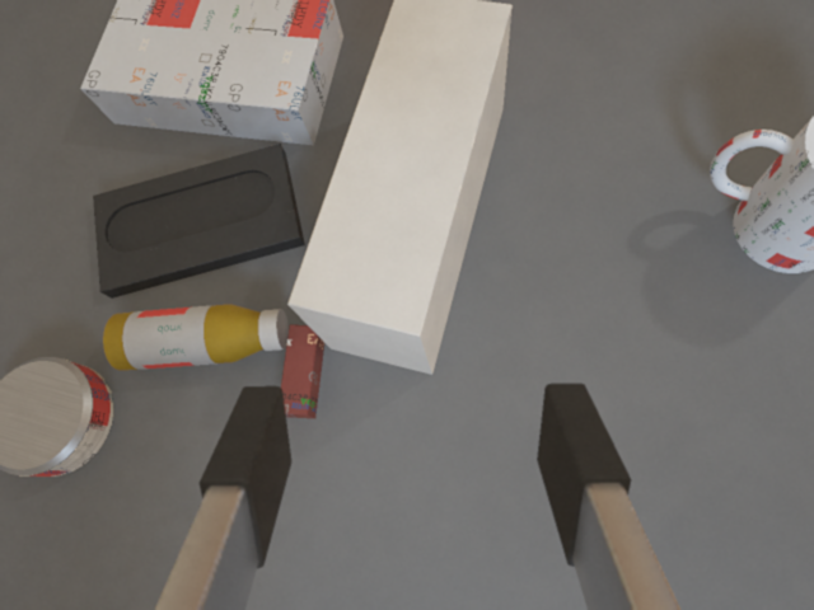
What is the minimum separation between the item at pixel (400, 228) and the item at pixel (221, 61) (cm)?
7
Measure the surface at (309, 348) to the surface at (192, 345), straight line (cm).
8
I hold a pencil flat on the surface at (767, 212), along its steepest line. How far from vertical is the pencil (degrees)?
2
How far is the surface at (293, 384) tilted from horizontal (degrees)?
0
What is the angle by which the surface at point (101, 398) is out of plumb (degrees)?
0
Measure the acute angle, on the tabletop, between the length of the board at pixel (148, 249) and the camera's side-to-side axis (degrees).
14
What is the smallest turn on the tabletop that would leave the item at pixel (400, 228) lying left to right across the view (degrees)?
74
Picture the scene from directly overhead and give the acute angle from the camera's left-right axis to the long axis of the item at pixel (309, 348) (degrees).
86
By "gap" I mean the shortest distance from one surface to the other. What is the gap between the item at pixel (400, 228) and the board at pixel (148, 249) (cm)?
5
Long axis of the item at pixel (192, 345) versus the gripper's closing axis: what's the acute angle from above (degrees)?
2
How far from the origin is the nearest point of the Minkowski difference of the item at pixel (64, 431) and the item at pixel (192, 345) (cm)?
2
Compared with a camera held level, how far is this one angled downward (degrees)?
71
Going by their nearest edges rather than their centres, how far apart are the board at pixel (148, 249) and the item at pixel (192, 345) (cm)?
3
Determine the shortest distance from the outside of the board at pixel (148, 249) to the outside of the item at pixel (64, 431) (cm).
6
